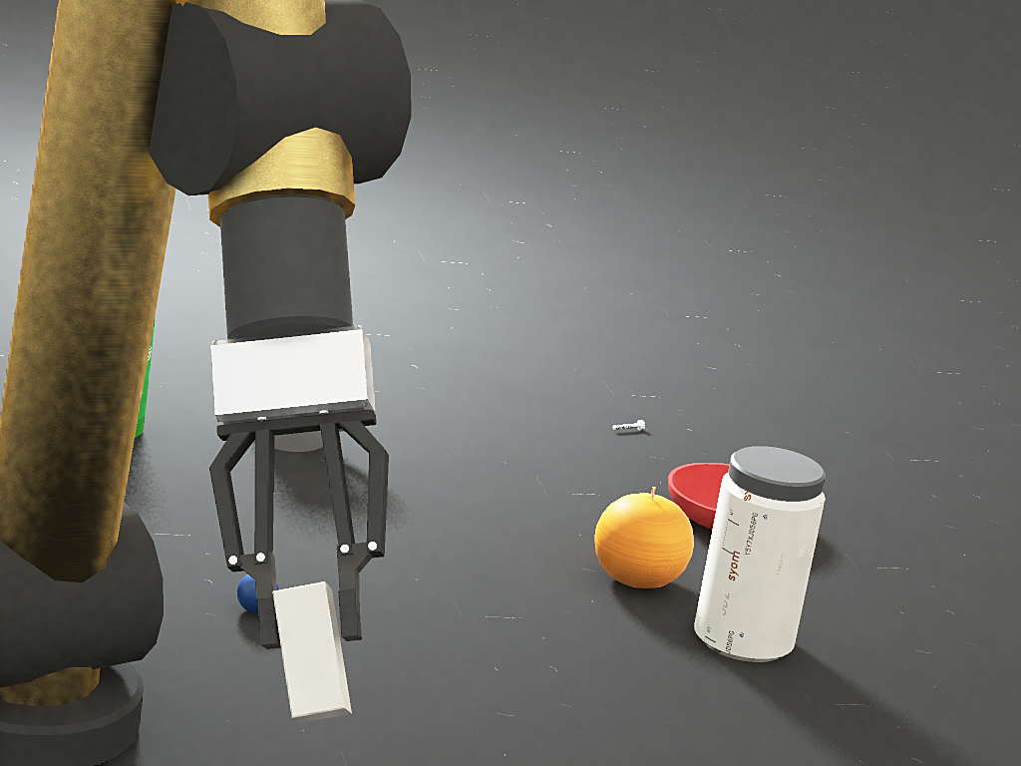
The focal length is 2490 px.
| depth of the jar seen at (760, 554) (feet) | 5.9 |
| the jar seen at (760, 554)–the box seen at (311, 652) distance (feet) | 1.9 |
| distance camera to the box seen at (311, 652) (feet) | 4.3 |
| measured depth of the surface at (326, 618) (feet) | 4.3 |
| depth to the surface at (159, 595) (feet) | 5.2 |
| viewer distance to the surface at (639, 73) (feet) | 11.8 |
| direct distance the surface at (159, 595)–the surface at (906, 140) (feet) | 6.8 |
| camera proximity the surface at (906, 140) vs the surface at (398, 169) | surface at (398, 169) |
